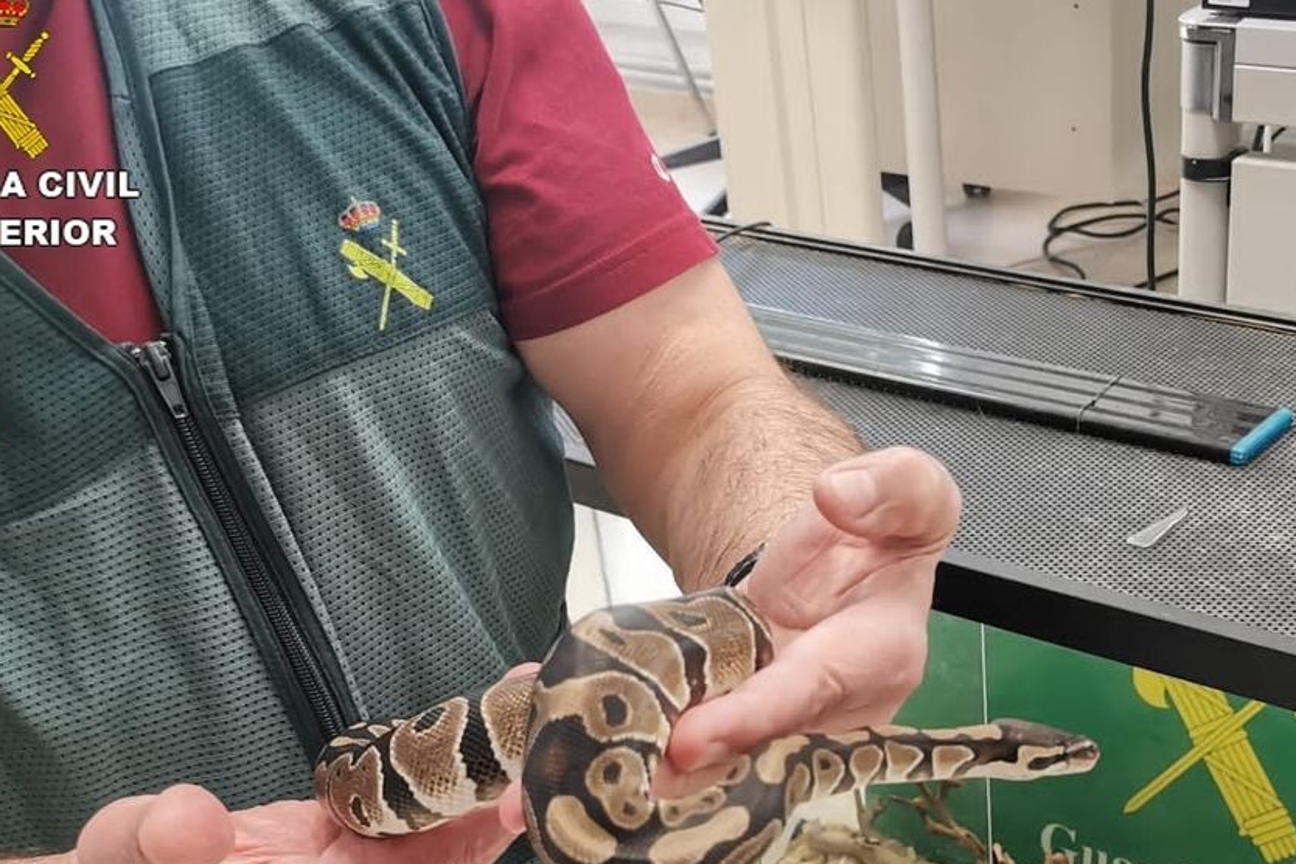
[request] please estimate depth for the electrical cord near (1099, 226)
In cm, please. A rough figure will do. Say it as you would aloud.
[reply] Three hundred eighteen centimetres
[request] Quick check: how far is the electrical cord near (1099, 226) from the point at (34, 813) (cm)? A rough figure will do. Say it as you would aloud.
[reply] Two hundred twenty-one centimetres
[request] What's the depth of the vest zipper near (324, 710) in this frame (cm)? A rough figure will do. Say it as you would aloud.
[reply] One hundred twenty-six centimetres
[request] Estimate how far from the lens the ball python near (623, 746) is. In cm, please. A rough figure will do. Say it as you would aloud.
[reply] One hundred eleven centimetres
